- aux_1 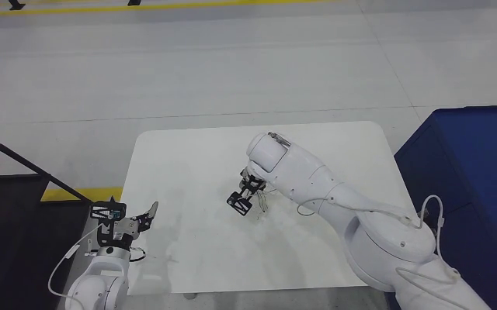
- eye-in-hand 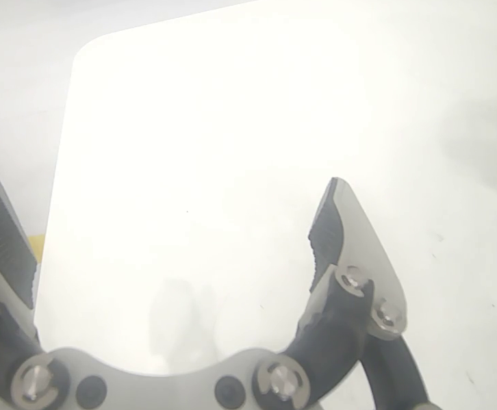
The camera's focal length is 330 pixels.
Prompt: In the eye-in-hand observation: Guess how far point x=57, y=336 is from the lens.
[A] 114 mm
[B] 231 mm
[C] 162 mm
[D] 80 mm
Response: B

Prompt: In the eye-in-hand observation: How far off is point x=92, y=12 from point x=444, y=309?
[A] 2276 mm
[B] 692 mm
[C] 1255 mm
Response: A

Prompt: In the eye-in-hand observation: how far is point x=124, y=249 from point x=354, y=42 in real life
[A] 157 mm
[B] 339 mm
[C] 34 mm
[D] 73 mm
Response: B

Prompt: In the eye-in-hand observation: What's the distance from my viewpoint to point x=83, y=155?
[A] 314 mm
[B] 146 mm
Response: A

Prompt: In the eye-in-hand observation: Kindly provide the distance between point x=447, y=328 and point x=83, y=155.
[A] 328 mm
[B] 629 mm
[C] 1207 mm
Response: A

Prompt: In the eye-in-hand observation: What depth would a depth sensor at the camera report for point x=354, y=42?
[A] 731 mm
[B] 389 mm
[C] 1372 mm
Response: B

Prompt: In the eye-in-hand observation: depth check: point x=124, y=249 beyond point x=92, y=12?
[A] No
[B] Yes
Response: A

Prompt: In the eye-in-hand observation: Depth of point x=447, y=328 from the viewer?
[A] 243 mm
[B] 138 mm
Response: A

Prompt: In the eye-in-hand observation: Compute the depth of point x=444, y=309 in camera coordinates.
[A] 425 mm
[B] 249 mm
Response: B

